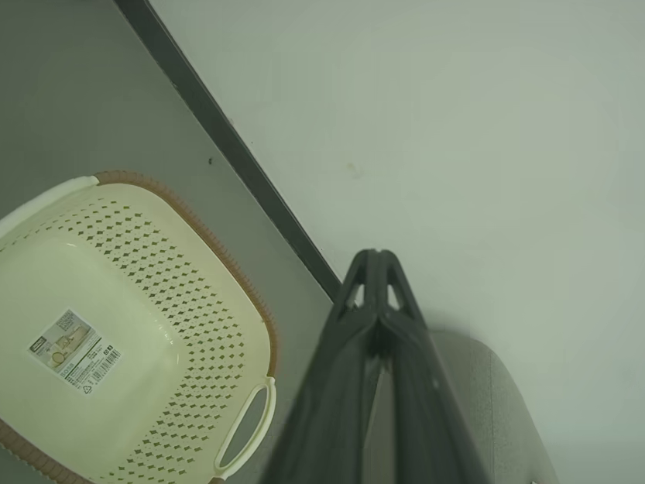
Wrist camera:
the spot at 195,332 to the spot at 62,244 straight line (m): 0.18
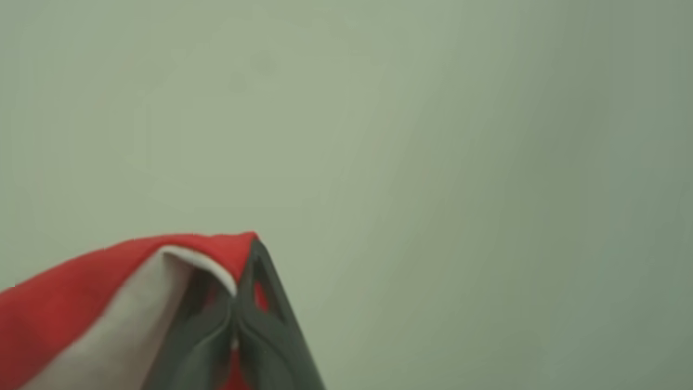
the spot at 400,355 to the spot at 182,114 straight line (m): 0.51
